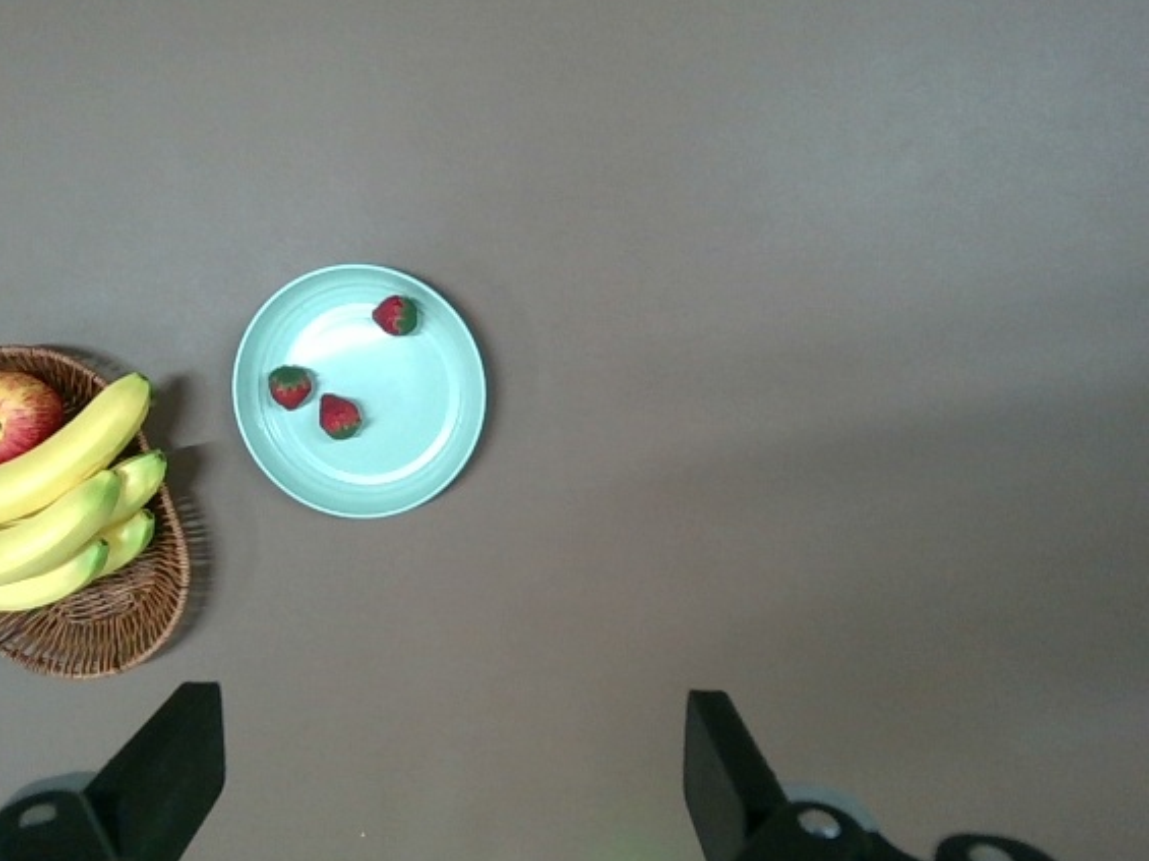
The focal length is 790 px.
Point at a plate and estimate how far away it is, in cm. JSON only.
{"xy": [413, 383], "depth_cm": 63.2}
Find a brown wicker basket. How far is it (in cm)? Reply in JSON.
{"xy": [106, 627], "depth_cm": 66.7}
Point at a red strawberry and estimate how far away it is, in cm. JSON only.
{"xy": [397, 312], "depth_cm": 59.2}
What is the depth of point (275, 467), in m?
0.631
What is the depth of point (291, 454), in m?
0.637
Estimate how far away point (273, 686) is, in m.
0.684
